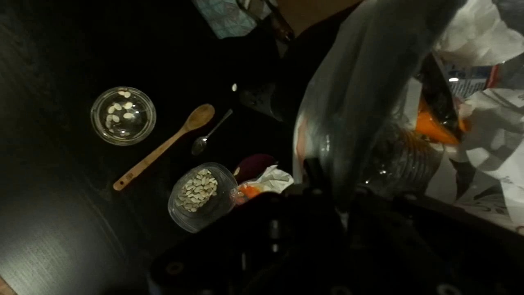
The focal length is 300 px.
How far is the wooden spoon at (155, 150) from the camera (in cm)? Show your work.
True size ≈ 30.8 cm
Edge pixels: (113, 184), (213, 106)
Size in pixels = sqrt((213 - 113)^2 + (184 - 106)^2) = 127 px
Depth = focal length * true size / size in pixels = 300 * 30.8 / 127 = 72.8 cm
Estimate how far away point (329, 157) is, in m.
0.143
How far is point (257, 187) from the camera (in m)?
0.899
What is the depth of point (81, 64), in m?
0.625
